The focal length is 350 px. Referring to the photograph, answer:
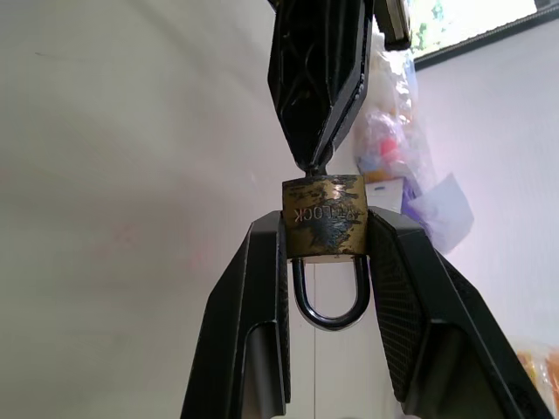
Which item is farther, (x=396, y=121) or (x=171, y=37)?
(x=396, y=121)

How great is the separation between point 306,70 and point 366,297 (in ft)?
0.219

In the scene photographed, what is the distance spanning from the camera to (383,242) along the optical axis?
8.1 cm

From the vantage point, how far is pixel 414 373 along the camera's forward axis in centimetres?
6.4

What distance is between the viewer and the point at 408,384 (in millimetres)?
65

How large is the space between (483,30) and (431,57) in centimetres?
13.4

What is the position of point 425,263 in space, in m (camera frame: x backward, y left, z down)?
(-0.067, -0.029, 0.011)

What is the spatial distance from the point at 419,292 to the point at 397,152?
0.478 meters

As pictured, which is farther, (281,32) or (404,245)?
(281,32)

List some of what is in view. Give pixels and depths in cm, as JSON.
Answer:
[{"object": "small brass padlock", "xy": [322, 225], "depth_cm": 9.1}]

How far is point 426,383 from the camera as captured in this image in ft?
0.207

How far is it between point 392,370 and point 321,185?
47 mm

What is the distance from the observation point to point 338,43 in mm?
100

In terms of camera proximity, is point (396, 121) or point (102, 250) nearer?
point (102, 250)

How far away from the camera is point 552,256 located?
2.008 feet

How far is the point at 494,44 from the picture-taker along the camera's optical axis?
2.640 feet

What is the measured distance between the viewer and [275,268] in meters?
0.069

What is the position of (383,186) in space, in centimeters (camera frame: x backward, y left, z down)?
(-48.2, -15.1, -3.2)
